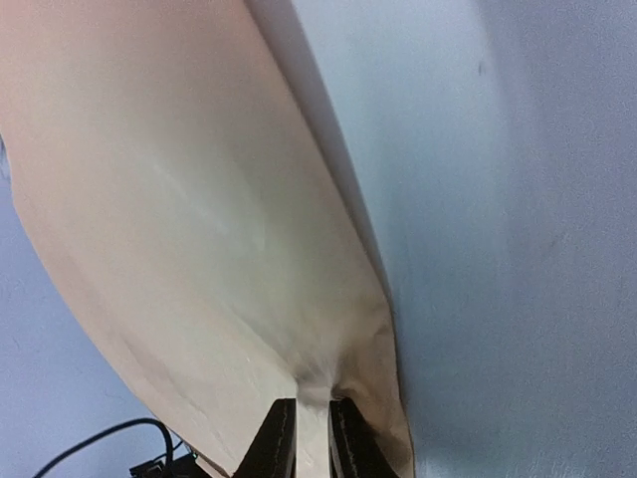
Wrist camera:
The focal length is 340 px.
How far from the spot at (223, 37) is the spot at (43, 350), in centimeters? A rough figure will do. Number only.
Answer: 66
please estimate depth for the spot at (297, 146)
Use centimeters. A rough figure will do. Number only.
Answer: 8
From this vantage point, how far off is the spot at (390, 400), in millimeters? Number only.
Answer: 81
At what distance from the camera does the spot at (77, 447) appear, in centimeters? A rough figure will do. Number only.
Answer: 49
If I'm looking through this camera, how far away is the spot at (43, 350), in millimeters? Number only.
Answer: 473
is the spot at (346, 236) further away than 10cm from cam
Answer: no
